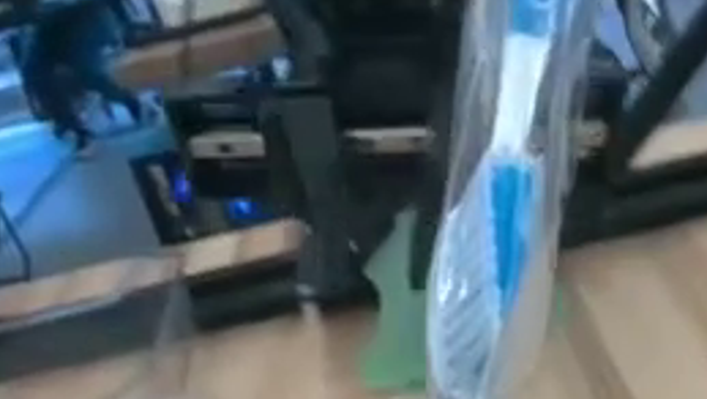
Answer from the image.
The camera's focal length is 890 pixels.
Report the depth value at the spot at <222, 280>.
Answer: 70.1cm
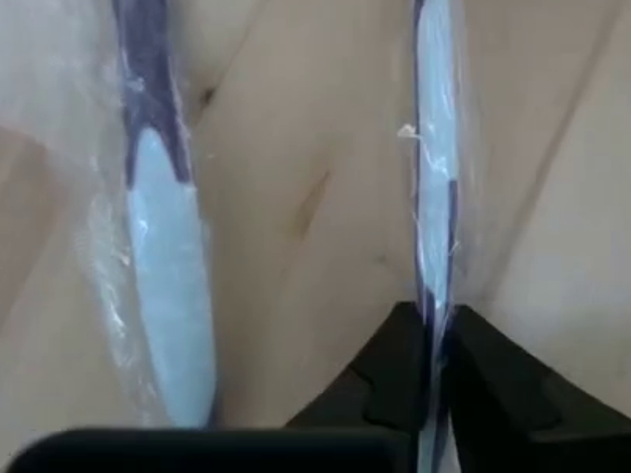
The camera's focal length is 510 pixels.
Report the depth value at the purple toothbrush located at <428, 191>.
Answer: 9.8cm
